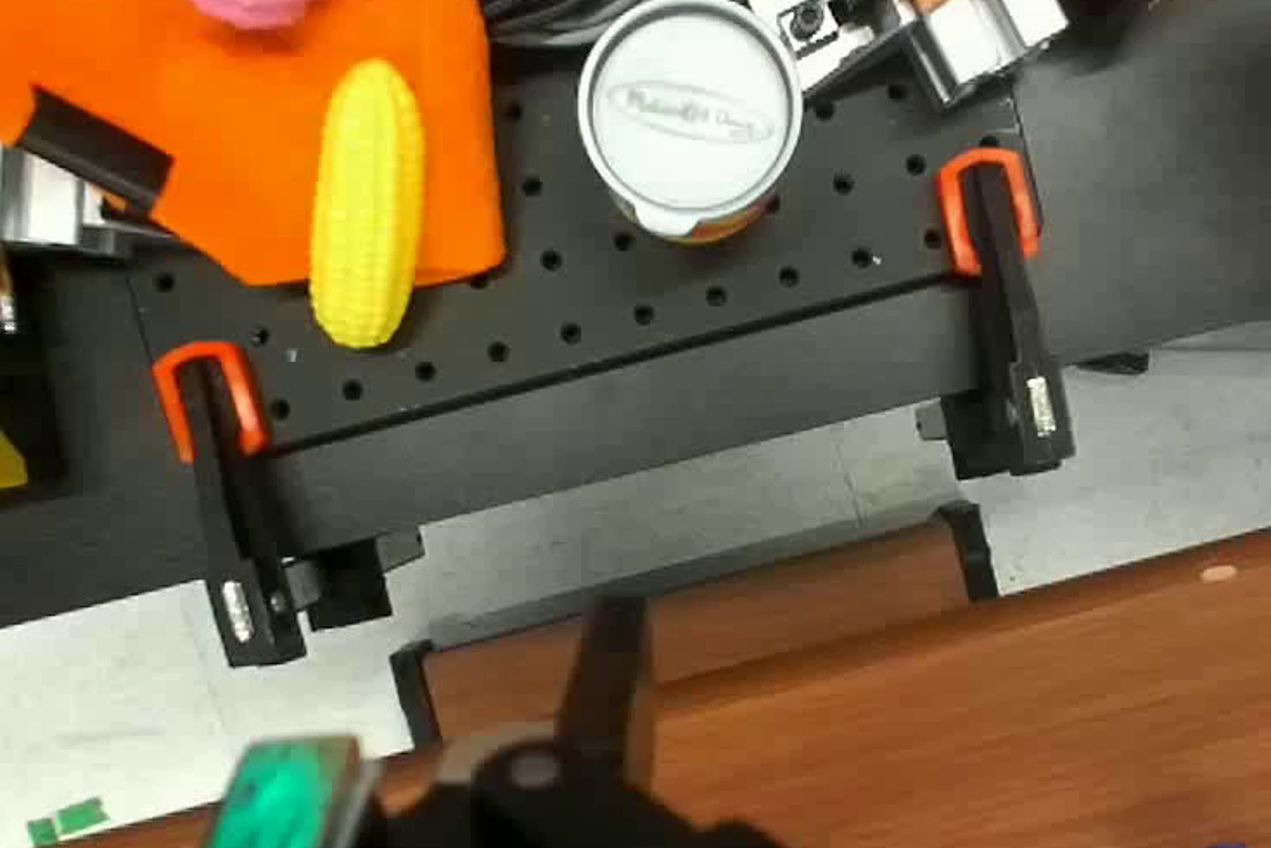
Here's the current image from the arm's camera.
Operator: I need the width of the can at pixel 690,115. (Unit: cm) Return JSON.
Robot: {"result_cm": 6.7}
Operator: Which one is more distant from the lens: the can at pixel 690,115 or the black bench at pixel 638,433? Return JSON.
Robot: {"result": "black bench"}
Operator: Straight-line distance, the can at pixel 690,115 to the black bench at pixel 638,433 in cm? Return JSON.
Robot: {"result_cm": 11.4}
